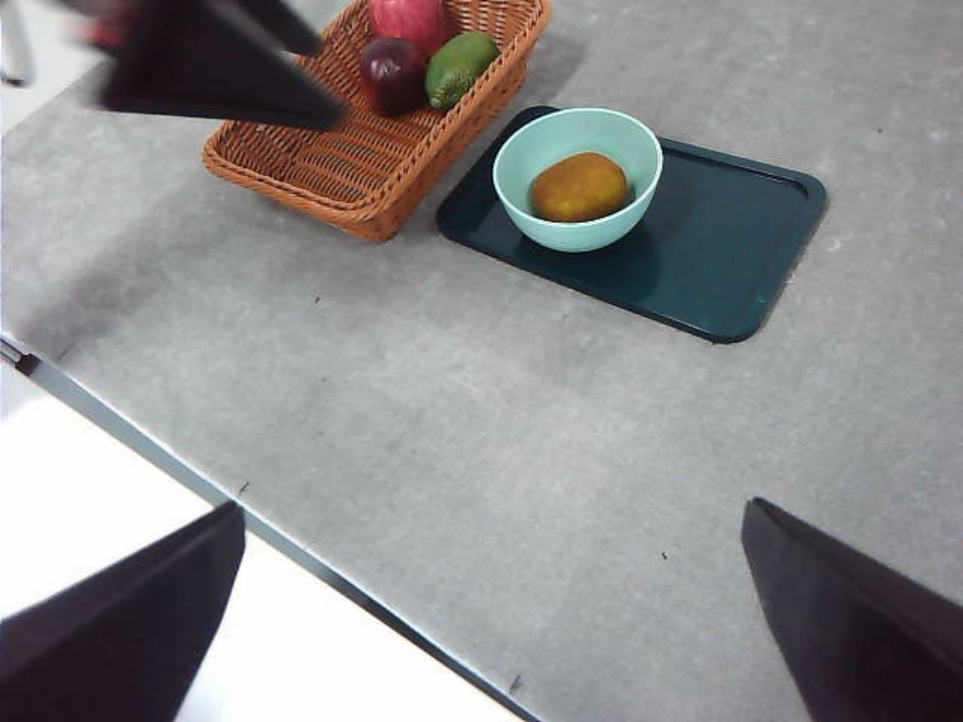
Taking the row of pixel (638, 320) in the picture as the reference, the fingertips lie below it.
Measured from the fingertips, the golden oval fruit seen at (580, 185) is 400mm away.
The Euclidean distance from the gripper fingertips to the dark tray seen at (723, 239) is 429mm.
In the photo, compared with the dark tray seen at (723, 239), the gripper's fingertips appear lower.
